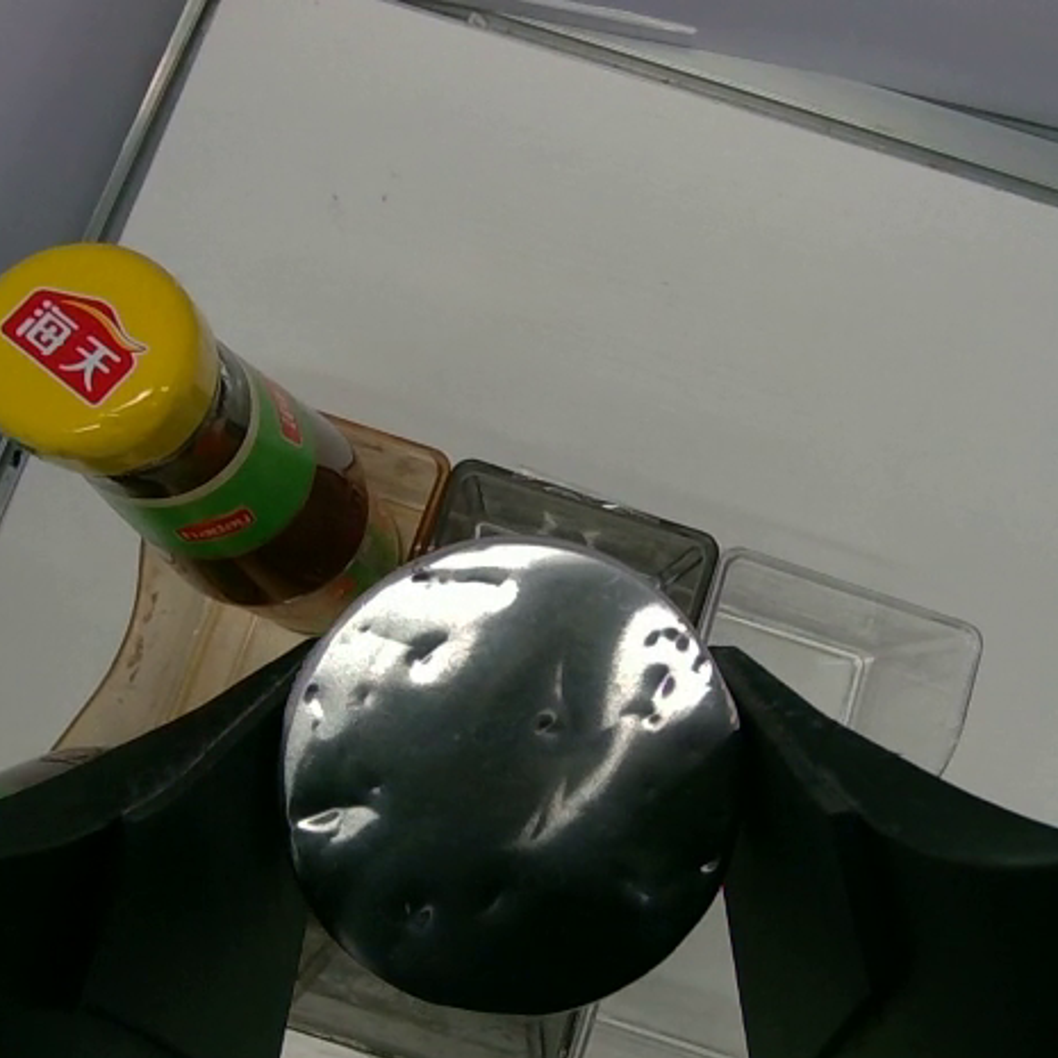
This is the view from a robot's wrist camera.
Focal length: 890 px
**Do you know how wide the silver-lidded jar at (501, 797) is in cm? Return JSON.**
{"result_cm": 5.4}

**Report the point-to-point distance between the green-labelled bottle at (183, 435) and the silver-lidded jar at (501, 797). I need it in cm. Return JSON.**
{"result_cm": 7.5}

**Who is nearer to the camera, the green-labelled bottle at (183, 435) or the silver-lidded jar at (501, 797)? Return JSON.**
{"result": "silver-lidded jar"}

